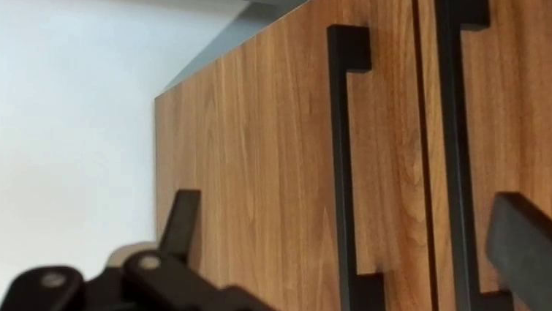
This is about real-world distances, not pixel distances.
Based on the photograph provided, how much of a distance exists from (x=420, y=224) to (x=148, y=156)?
1.971 ft

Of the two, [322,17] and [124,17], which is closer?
[322,17]

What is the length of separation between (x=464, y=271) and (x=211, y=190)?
41.7 centimetres

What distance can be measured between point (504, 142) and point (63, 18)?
741 mm

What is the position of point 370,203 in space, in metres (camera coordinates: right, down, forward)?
(0.071, 0.036, 0.412)

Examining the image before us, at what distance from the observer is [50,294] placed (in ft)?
0.327

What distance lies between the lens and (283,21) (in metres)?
0.526

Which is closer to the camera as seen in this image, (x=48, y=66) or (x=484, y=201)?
(x=484, y=201)

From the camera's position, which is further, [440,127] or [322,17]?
[322,17]

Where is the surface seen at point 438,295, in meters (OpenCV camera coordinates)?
(0.104, 0.090, 0.353)

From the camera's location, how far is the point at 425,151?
364 millimetres

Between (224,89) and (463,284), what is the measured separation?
41.1cm

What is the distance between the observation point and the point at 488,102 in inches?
12.66

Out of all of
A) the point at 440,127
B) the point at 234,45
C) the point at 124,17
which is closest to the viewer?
the point at 440,127

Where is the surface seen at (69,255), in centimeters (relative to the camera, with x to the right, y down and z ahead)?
(-32.0, 15.5, 81.3)

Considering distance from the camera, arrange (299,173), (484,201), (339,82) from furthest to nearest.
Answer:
(299,173) → (339,82) → (484,201)

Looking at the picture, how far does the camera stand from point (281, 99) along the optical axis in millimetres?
527

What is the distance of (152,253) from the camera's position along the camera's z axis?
116 mm

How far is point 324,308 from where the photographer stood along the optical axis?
0.461 m

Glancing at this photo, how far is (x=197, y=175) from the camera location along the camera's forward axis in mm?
717

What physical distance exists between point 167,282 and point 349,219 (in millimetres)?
294

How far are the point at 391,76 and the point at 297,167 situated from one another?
5.64 inches

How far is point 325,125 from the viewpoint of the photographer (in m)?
0.461
